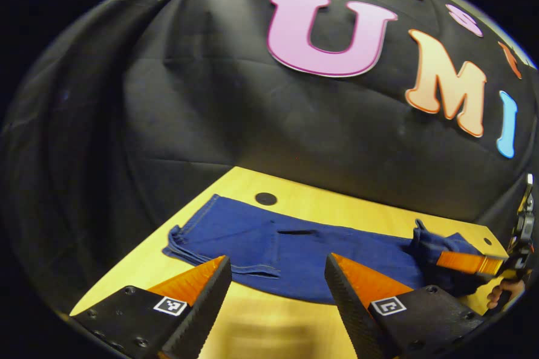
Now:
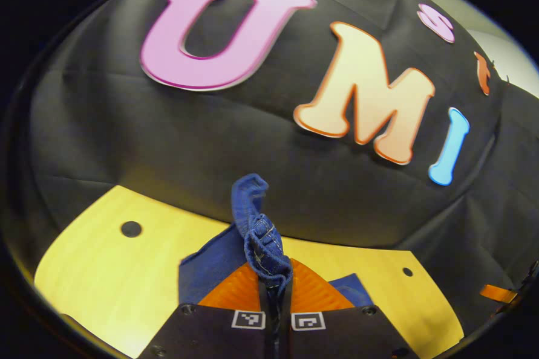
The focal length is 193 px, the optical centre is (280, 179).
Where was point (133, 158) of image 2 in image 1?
[263, 136]
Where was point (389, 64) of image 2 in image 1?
[453, 59]
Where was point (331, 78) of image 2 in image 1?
[423, 71]
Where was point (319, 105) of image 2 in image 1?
[419, 89]
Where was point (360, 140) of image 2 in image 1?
[448, 116]
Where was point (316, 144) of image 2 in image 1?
[418, 119]
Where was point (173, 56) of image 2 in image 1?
[305, 49]
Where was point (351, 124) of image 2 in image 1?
[441, 104]
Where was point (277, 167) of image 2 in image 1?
[396, 139]
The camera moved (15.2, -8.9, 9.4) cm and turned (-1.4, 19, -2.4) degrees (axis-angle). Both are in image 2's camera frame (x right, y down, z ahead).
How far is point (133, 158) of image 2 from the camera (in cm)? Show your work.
Match in image 1: (263, 136)
Lens distortion: too large to triangulate
Depth ≈ 36.4 cm
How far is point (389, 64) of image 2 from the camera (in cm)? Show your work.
Match in image 1: (453, 59)
Lens distortion: too large to triangulate
Depth ≈ 28.9 cm
